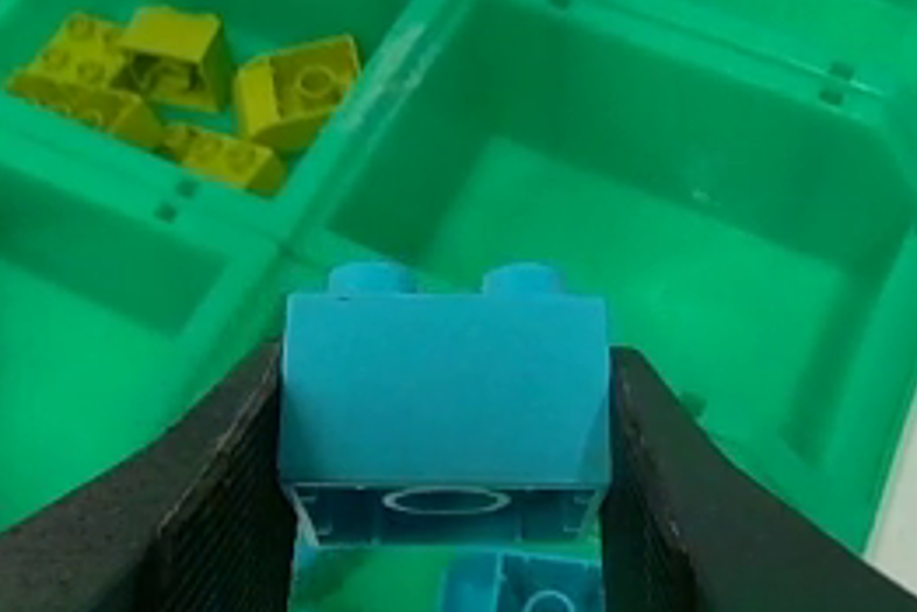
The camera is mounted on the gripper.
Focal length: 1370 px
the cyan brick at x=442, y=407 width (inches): 1.2
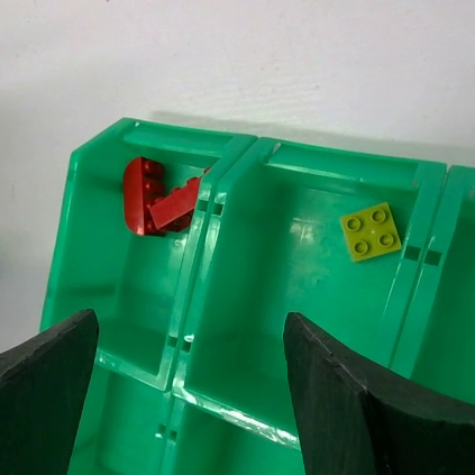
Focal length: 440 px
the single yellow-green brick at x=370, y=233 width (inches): 1.2
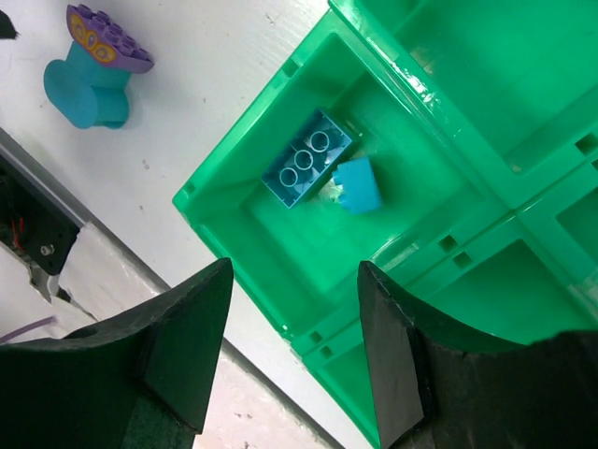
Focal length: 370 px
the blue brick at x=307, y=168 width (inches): 1.2
